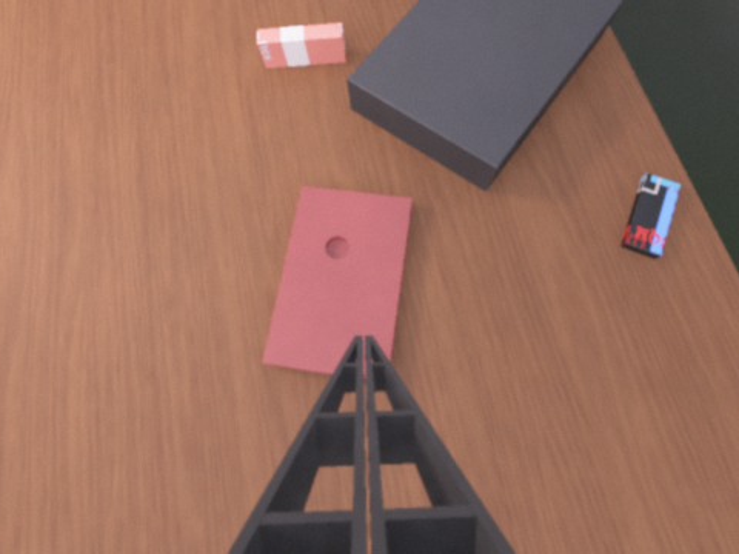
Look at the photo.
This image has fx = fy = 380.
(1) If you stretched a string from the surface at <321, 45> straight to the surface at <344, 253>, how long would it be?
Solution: about 6 in
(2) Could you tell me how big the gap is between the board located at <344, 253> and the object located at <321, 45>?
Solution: about 4 in
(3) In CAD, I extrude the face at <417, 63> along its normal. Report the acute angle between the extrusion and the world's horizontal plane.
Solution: about 90 degrees
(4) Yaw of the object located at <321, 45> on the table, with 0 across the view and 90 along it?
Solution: about 2 degrees
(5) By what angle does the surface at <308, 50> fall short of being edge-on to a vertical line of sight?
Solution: about 0 degrees
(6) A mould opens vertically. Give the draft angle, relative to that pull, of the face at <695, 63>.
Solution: about 0 degrees
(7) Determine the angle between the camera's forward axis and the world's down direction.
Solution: about 16 degrees
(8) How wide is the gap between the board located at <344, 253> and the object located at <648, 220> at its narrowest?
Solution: about 5 in
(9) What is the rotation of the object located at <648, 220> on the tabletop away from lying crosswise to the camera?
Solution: about 65 degrees
